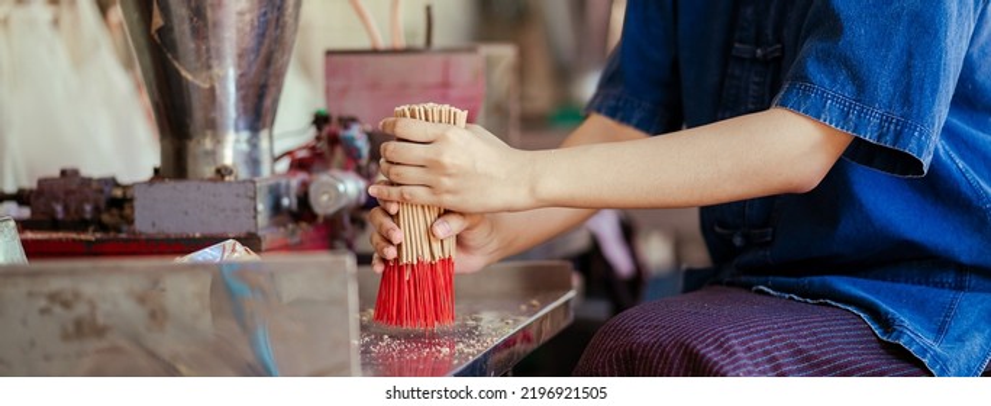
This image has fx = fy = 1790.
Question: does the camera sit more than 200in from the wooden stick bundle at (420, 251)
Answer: no

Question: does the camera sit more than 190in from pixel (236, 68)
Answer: no

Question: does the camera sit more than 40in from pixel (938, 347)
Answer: yes

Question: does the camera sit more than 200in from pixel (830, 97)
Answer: no

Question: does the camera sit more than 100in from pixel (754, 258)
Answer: no

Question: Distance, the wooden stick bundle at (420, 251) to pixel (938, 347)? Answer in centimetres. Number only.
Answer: 56.2

